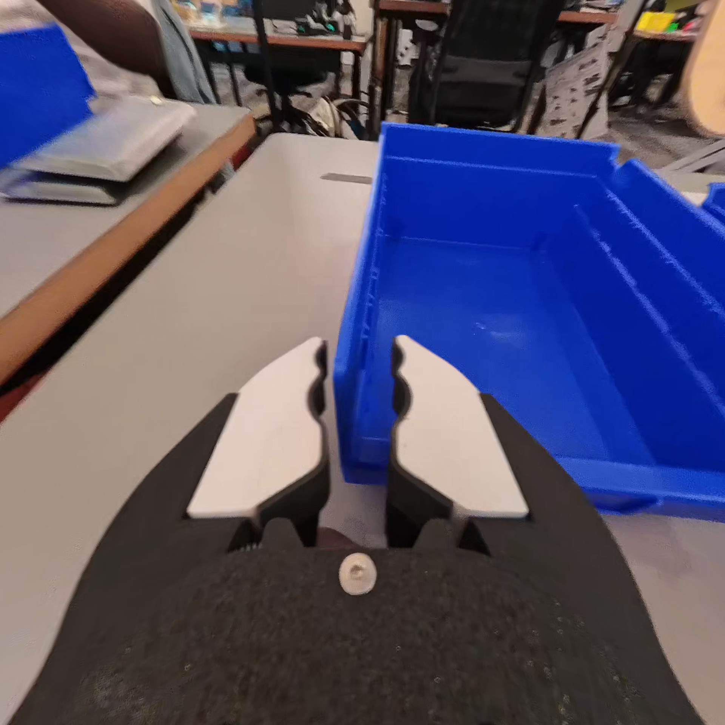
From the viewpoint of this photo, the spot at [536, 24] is 130 cm away.
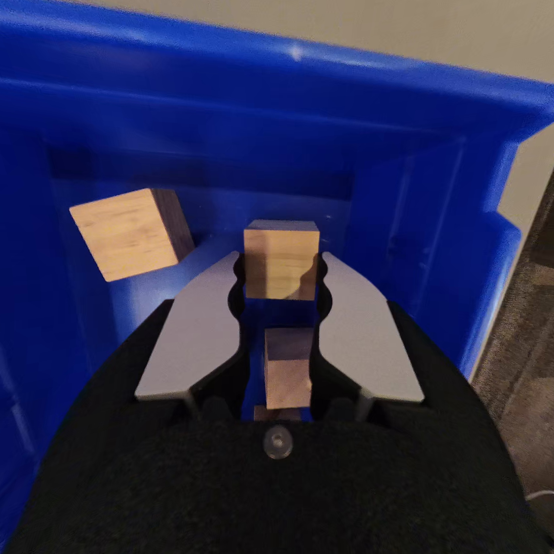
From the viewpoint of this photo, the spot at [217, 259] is 17 cm away.
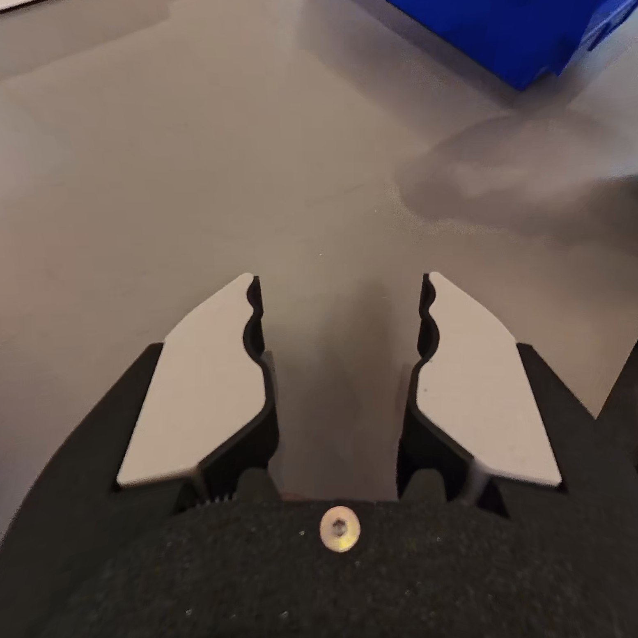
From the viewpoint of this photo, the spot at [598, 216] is 23 cm away.
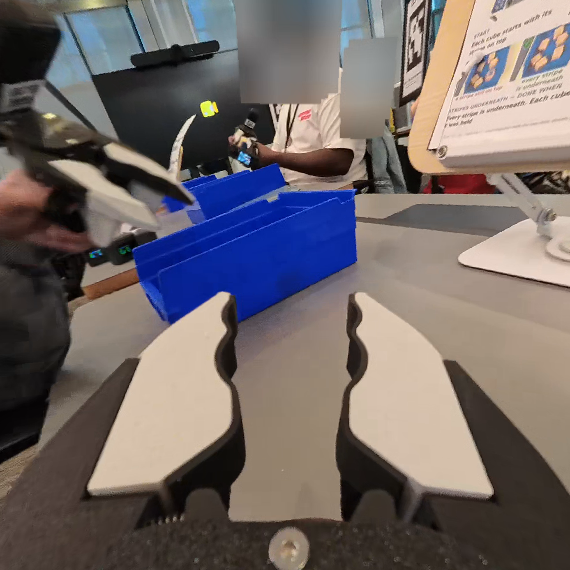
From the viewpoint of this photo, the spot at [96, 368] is 42 cm away.
